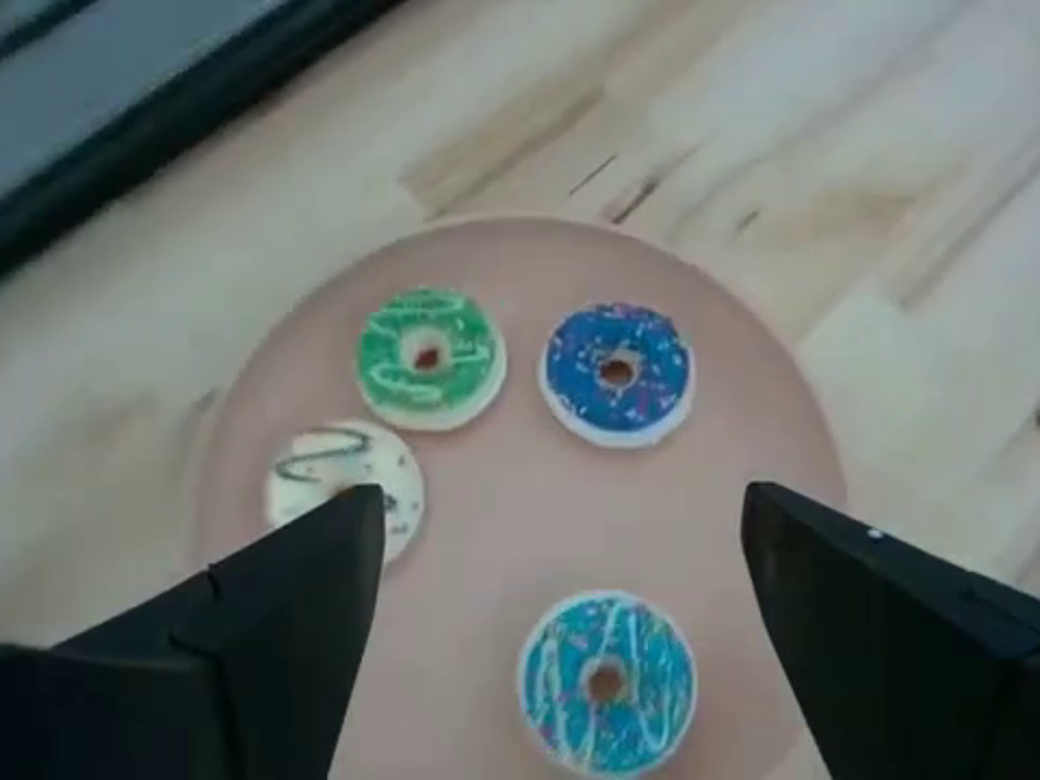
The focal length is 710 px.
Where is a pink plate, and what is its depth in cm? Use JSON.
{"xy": [772, 445], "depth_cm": 21.4}
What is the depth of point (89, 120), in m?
0.27
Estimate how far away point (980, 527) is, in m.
0.22
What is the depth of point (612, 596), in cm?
19.6
